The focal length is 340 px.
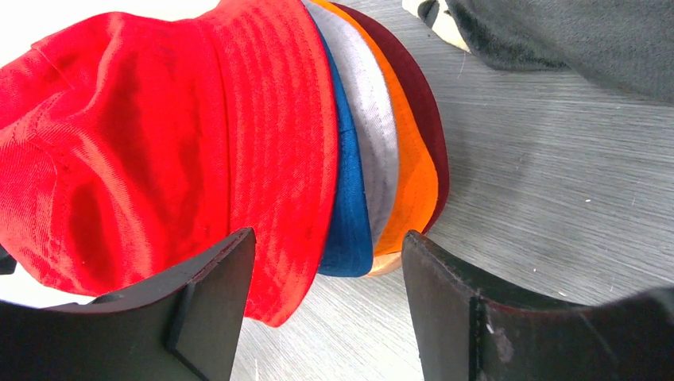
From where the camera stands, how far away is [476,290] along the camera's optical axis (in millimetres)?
80

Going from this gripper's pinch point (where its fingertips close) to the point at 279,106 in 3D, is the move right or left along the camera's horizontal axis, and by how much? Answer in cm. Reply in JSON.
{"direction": "left", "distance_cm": 2.3}

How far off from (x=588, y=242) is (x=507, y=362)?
211mm

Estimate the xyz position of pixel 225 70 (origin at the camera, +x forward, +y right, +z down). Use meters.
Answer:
(0.170, -0.054, -0.062)

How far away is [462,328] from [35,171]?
17.7 centimetres

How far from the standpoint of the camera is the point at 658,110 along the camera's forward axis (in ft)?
0.69

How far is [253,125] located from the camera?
16.8cm

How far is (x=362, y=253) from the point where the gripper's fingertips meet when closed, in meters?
0.04

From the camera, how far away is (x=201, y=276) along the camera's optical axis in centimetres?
9.1

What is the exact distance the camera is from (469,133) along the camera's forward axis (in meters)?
0.30

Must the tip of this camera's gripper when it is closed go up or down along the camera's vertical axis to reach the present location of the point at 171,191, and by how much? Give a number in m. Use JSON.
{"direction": "up", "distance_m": 0.019}

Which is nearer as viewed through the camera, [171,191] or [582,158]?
[171,191]

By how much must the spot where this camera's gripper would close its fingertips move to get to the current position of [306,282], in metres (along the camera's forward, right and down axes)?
(0.032, -0.011, 0.028)

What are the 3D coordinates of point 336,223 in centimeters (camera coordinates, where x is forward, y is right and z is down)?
(17.2, 0.2, 1.4)

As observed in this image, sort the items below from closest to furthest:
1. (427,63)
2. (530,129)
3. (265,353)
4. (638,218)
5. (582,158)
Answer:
(638,218) → (582,158) → (530,129) → (427,63) → (265,353)

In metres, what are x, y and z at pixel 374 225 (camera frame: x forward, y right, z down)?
(0.186, 0.023, 0.016)

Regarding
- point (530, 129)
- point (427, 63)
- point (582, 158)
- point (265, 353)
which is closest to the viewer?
point (582, 158)

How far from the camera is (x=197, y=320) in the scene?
87 mm

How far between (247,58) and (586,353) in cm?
17.3

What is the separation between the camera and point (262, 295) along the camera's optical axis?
189 mm

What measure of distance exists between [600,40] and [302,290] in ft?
0.66

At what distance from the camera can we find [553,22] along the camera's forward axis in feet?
0.60

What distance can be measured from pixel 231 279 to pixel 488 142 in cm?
24.5

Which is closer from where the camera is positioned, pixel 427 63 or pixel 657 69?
pixel 657 69

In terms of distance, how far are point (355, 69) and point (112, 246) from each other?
0.15 meters

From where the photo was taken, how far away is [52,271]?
0.532 feet

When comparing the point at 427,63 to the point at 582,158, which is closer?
the point at 582,158
